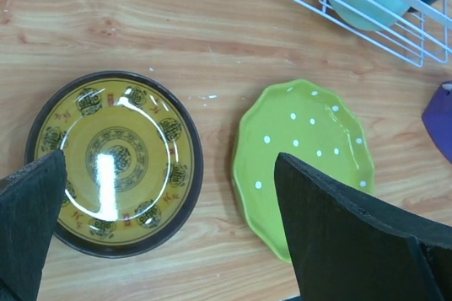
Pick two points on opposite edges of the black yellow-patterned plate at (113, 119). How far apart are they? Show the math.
Physical size ≈ 15.1 cm
Edges: (82, 77), (153, 247)
Size in pixels = √((153 − 82)² + (247 − 77)²) = 184 px
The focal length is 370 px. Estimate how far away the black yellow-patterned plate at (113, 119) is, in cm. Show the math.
Depth = focal length × physical size ÷ size in pixels = 370 × 15.1 ÷ 184 = 30.4 cm
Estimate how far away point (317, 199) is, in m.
0.107
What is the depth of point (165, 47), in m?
0.359
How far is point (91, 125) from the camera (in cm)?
30.2
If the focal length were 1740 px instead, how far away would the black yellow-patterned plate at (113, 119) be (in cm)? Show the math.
Depth = focal length × physical size ÷ size in pixels = 1740 × 15.1 ÷ 184 = 142.8 cm
